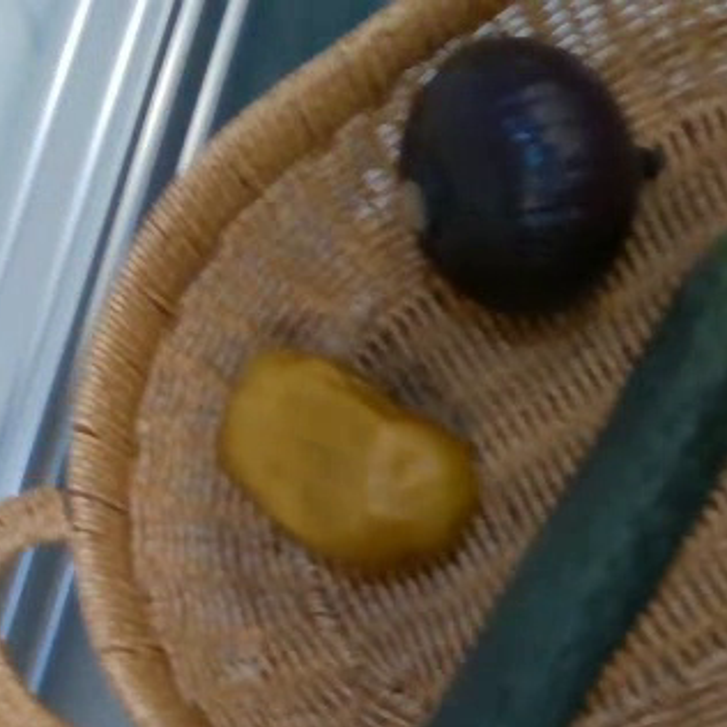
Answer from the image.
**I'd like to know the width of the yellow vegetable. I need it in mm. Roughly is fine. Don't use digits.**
Fifty-three millimetres.

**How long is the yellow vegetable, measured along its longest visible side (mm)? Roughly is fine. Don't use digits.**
Eighty-eight millimetres.

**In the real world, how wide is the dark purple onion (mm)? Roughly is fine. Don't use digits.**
Seventy-seven millimetres.

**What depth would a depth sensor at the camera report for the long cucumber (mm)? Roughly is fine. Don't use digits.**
Three hundred eighty-three millimetres.

